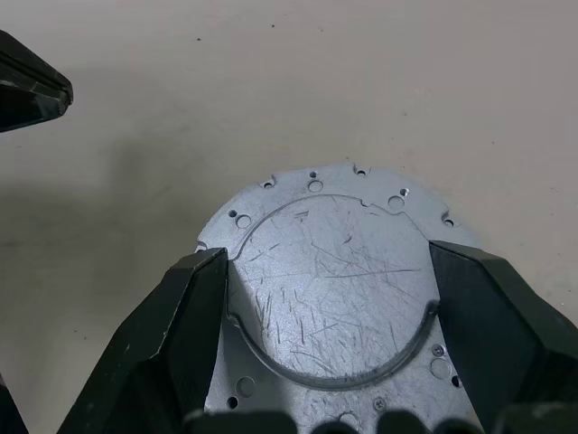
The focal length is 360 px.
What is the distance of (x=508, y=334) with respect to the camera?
0.217 ft

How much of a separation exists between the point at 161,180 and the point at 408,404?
0.421 feet

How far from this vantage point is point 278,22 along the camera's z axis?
0.661 ft

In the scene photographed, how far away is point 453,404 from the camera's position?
0.084m

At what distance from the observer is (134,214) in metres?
0.150

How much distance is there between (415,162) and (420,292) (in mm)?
77

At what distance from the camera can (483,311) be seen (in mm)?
73

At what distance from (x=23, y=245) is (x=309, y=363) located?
0.433ft

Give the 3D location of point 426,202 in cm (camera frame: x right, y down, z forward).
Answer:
(4.2, -0.5, 10.7)

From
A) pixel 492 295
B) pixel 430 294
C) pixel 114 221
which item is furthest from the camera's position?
pixel 114 221

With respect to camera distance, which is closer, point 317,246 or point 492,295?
point 492,295

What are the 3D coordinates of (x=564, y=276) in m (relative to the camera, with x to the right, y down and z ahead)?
(0.102, 0.021, 0.130)

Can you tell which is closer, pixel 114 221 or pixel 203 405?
pixel 203 405

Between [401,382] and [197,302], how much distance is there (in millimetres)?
53

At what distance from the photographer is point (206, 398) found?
0.289 ft

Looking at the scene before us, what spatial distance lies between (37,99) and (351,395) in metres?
0.119

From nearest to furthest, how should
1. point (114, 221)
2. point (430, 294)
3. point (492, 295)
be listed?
point (492, 295), point (430, 294), point (114, 221)

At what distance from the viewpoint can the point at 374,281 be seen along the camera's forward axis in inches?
3.81

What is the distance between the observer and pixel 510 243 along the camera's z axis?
0.135 metres

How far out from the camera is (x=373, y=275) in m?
0.098

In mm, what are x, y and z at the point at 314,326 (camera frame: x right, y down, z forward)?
(7, 28, 93)
